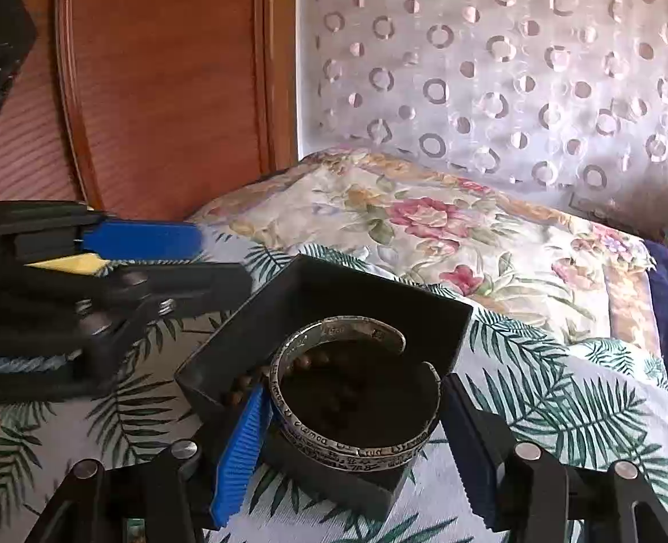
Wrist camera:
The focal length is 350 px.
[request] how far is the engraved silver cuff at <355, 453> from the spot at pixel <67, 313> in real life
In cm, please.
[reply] 8.3 centimeters
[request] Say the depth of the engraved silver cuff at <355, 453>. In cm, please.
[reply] 9.1 centimeters
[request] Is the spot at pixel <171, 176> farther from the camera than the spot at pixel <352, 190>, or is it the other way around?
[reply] The spot at pixel <352, 190>
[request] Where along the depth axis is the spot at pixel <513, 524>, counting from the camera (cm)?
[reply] 5.6 centimeters
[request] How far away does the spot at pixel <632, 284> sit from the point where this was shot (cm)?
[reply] 74.4 centimeters
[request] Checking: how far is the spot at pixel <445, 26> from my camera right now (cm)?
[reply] 146.5 centimeters
